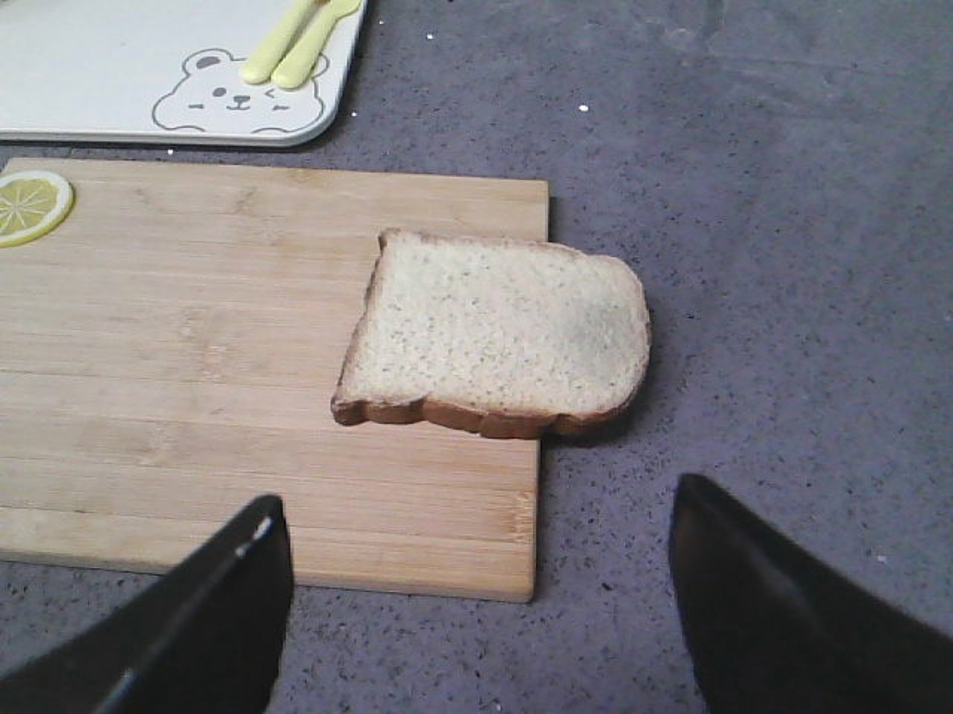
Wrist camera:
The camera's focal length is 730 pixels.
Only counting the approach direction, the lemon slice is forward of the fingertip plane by three hundred twenty-two millimetres.
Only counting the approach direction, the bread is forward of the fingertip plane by two hundred nineteen millimetres.
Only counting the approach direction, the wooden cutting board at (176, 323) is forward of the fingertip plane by two hundred forty-nine millimetres.
